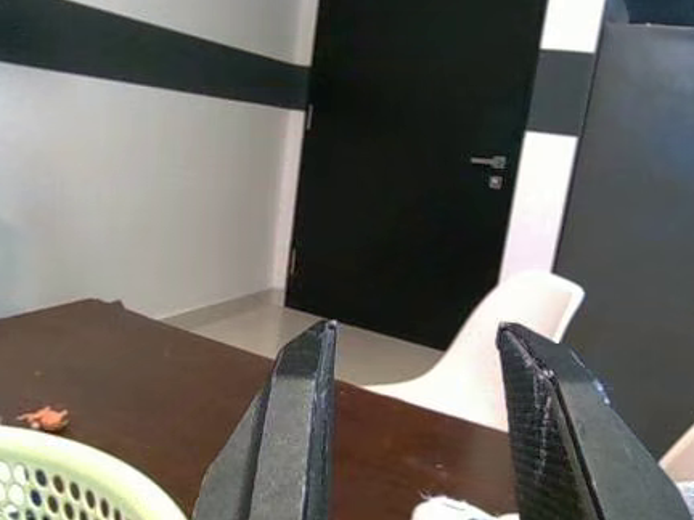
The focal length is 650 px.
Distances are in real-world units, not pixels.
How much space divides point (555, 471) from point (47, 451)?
0.309m

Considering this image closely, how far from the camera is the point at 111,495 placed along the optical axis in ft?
0.994

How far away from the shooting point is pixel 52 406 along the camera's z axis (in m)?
0.568

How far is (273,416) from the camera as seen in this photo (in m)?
0.080

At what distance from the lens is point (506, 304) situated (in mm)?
1186

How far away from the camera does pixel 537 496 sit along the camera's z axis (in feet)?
0.278

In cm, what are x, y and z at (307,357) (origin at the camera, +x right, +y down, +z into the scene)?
(-0.6, 1.4, 9.2)

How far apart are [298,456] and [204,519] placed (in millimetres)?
12

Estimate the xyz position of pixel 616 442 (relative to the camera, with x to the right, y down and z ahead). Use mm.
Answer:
(32, 22, 77)

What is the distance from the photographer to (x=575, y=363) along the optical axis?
0.295 ft

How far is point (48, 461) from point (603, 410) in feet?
1.020

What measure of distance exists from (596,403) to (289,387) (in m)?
0.039

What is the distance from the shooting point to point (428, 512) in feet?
0.747

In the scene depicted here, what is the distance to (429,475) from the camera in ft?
1.695

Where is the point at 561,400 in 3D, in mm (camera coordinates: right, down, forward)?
(27, 18, 83)

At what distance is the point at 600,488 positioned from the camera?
0.071m
